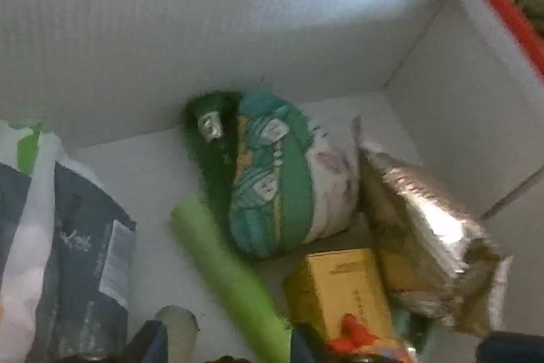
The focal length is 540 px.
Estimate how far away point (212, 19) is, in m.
0.21
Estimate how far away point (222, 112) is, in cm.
24.3
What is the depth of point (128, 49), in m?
0.20
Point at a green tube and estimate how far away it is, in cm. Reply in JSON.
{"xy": [229, 276], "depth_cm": 21.9}
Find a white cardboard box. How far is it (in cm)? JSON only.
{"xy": [94, 44], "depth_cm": 19.2}
